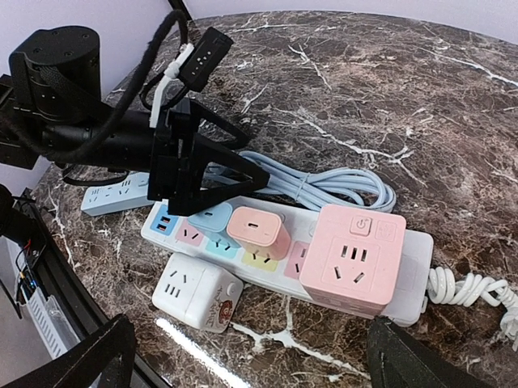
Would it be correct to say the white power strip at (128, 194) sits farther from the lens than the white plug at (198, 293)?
Yes
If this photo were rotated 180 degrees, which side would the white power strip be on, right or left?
Right
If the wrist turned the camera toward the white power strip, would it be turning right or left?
Left
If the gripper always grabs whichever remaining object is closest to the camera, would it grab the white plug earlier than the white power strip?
Yes
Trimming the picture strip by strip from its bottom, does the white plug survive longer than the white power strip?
No
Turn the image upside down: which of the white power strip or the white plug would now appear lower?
The white power strip
